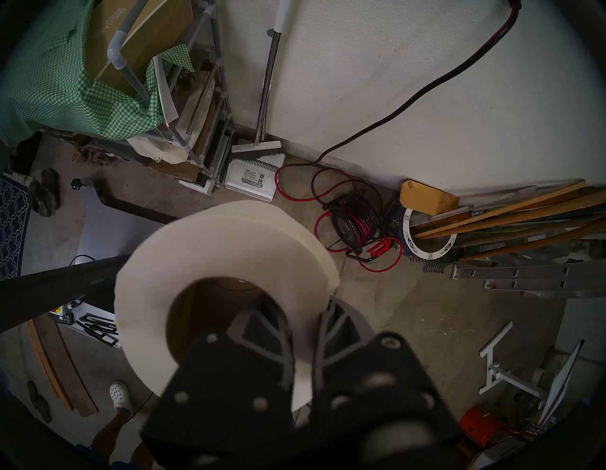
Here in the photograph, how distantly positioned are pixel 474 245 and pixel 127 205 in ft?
6.47

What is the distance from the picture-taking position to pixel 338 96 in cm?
66.8

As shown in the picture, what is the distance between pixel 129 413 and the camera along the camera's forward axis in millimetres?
1055

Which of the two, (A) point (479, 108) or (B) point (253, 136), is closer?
(A) point (479, 108)

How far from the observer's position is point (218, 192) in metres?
1.23

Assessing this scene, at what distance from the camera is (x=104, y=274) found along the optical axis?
2.760 feet

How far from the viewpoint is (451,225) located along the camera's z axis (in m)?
1.07

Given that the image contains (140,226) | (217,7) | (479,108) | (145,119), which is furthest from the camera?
(140,226)

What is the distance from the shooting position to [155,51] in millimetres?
330

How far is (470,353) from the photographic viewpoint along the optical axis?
159.5cm

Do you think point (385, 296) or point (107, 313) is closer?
point (107, 313)

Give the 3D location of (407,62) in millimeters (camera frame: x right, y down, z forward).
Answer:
(246, -380, 466)

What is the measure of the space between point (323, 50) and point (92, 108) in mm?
497

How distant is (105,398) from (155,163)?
148.2cm

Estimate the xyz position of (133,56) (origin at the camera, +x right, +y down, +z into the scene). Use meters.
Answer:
(-0.257, -0.268, 0.288)

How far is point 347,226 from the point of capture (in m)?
1.16

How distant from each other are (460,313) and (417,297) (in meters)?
0.45
